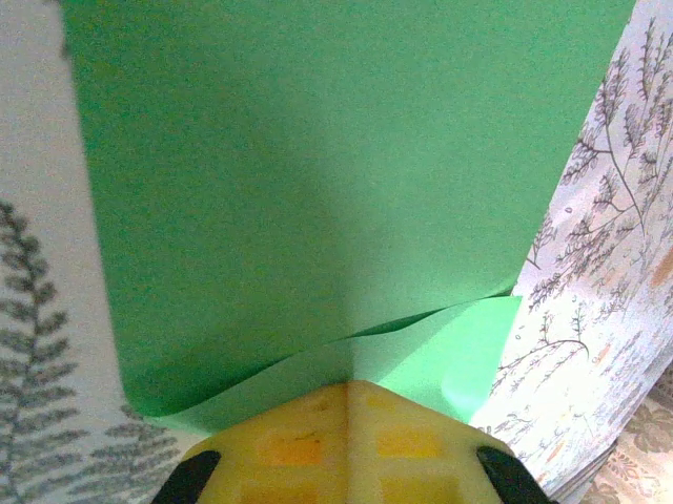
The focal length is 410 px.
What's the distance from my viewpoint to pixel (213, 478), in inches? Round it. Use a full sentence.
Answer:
The distance between the lens and pixel (213, 478) is 2 in.
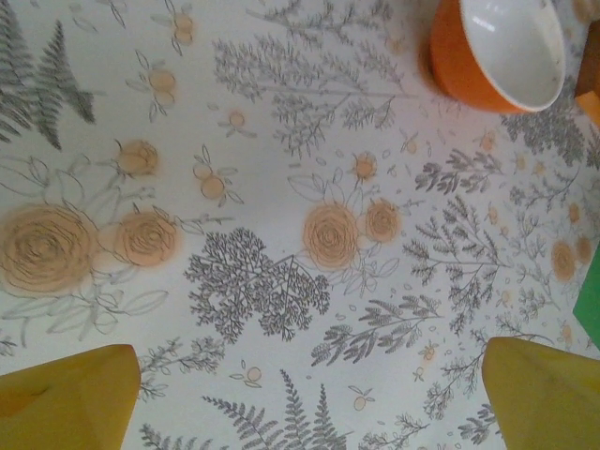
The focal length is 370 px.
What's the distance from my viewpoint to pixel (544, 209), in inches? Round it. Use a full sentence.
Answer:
The distance between the lens and pixel (544, 209) is 13 in.
